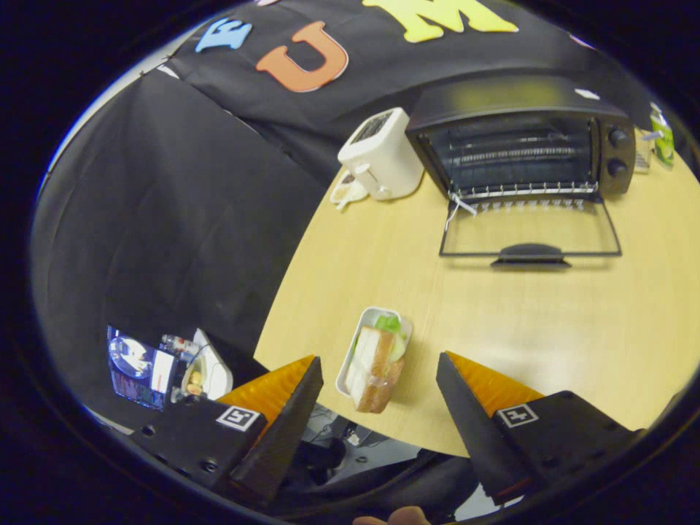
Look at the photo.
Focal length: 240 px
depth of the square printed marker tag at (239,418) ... 61 mm
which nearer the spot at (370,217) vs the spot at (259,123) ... The spot at (370,217)
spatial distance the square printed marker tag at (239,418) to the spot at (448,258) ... 359 mm
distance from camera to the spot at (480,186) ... 331 mm
